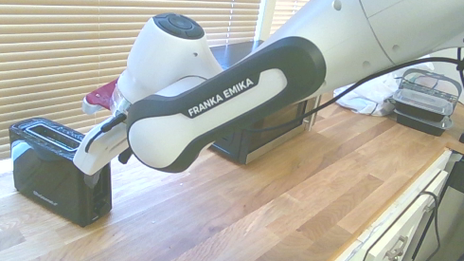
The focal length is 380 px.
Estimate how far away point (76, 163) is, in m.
0.562
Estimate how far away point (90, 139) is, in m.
0.521
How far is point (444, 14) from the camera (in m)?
0.318
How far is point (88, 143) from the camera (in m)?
0.524
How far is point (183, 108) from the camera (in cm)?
40.8
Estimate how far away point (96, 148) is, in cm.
53.8
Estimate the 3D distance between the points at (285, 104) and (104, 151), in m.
0.299
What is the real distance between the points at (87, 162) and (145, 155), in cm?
15.8
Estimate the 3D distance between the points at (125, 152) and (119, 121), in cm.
17.9
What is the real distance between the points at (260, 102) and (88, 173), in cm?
31.9
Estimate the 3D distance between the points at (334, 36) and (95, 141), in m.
0.355
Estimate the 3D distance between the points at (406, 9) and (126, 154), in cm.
55.5
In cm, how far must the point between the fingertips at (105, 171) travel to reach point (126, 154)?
4.8
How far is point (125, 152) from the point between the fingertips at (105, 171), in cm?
5.0
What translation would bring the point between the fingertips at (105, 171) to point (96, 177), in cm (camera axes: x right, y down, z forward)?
0.8, 0.3, -6.9
